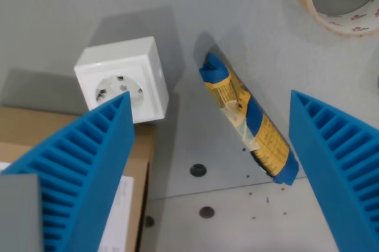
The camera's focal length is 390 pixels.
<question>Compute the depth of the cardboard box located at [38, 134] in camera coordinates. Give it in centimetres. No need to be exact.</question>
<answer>Looks like 35 cm.</answer>
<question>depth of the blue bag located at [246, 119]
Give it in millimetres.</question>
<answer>About 357 mm.</answer>
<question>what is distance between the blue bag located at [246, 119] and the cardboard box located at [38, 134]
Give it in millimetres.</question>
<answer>The distance is about 184 mm.</answer>
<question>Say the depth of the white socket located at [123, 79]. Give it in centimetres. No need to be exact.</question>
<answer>Maybe 33 cm.</answer>
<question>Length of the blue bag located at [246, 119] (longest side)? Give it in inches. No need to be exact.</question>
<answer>Best guess, 6 in.</answer>
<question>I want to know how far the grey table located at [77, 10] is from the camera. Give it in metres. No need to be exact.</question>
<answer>0.34 m from the camera.</answer>
